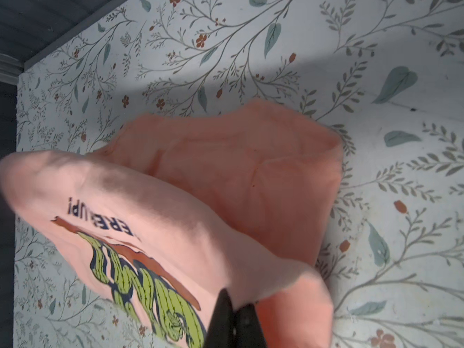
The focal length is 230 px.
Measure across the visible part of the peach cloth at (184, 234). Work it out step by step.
Actual size ≈ 27.8 cm
Endpoints: (32, 225), (320, 243)
Apparent size = √((320 − 32)² + (243 − 225)²) = 289 px
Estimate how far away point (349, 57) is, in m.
0.197
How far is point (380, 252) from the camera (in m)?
0.180
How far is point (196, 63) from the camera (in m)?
0.280
